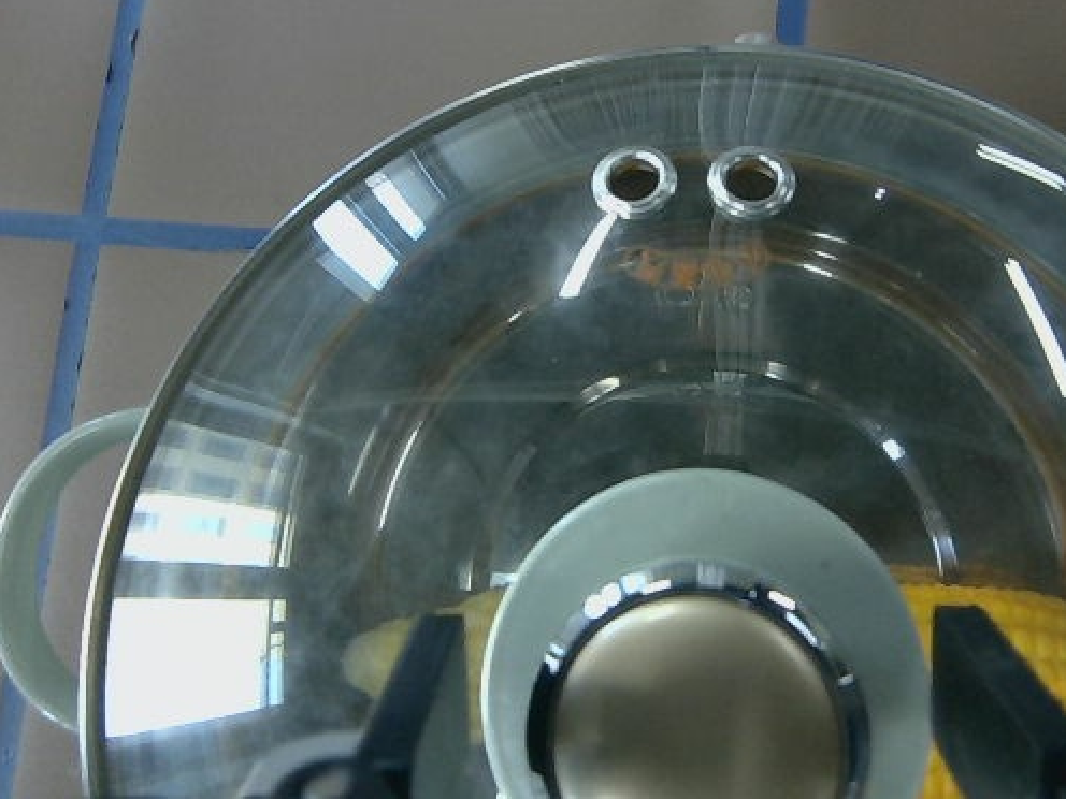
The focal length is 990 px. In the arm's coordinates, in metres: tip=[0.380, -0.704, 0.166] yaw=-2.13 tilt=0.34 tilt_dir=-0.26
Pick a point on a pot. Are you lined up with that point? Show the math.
Pot: at (415, 389)
Where the gripper would land: (695, 650)
Offset right in the picture ≈ -0.054 m
Offset up in the picture ≈ 0.047 m
Picture right, in the arm's axes = (cos(yaw), sin(yaw)) = (cos(-2.13), sin(-2.13)) = (-0.531, -0.848)
Picture up, in the arm's axes = (-sin(yaw), cos(yaw)) = (0.848, -0.531)
Move = offset right * picture right + offset up * picture up = -0.054 * (-0.531, -0.848) + 0.047 * (0.848, -0.531) = (0.069, 0.021) m
New position = tip + move = (0.380, -0.704) + (0.069, 0.021) = (0.449, -0.683) m
Length of the move = sqrt(0.069^2 + 0.021^2) = 0.072 m
Lined up (within 0.02 m)? 0.072 >= 0.02, so no
